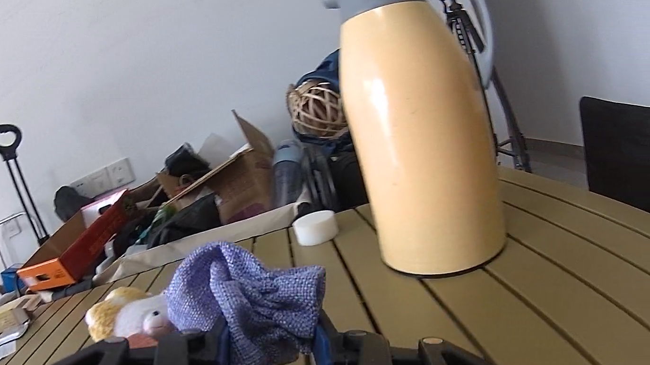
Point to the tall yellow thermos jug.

<420, 140>

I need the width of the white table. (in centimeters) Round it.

white table not found

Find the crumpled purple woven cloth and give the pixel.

<254, 305>

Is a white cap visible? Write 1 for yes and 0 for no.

1

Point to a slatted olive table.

<509, 319>

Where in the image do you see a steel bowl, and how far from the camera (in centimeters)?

not in view

